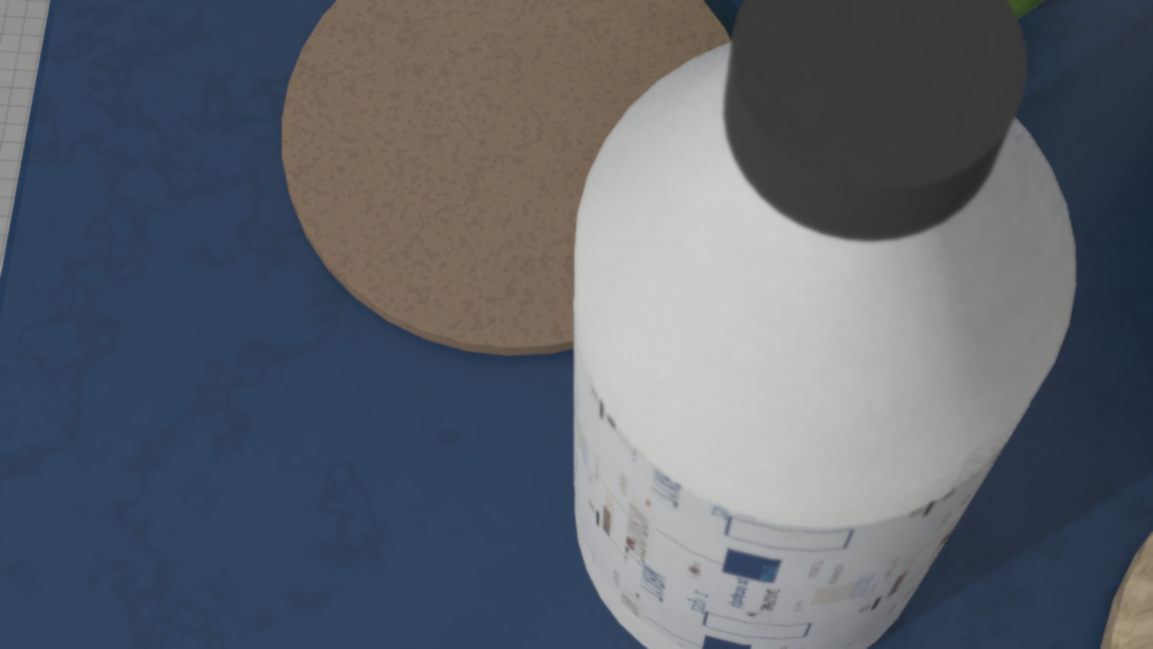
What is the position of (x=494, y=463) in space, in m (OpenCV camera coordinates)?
(-0.014, 0.024, 0.366)

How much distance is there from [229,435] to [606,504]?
0.092 metres

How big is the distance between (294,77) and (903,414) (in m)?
0.183

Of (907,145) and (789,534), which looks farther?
(789,534)

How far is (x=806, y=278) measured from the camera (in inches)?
8.97

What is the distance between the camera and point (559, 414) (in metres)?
0.370

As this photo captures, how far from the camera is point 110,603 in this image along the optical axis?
0.357m

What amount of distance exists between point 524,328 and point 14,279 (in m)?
0.093

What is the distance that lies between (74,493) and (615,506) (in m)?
0.114

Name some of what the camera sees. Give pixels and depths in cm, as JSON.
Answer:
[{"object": "bottle", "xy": [809, 318], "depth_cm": 23.1}]

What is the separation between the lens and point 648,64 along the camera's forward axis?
0.390 meters

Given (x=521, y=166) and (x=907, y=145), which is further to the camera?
(x=521, y=166)

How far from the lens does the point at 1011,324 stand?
242 mm

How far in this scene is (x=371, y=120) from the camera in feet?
1.267

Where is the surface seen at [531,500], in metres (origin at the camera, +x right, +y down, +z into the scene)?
(-0.008, 0.031, 0.364)

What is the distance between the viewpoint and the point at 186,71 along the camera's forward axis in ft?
1.294

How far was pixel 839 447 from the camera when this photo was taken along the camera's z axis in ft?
0.796

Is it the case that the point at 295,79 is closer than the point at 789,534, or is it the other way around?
the point at 789,534
